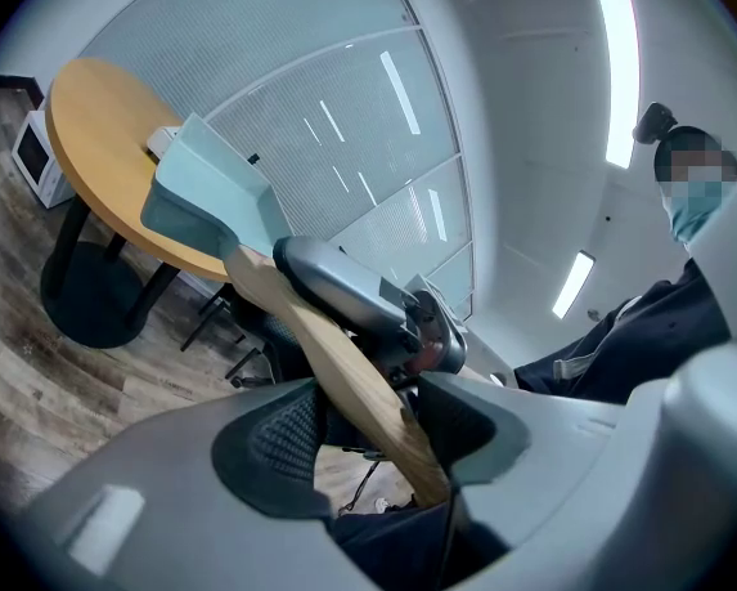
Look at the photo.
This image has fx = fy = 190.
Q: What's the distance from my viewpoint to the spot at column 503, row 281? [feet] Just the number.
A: 9.7
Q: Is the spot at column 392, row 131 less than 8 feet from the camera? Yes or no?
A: Yes.
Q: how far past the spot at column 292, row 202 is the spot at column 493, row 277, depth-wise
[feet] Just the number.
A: 6.5
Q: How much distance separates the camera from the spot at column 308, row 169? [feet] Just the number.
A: 3.5
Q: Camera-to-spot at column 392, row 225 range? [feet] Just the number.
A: 5.2
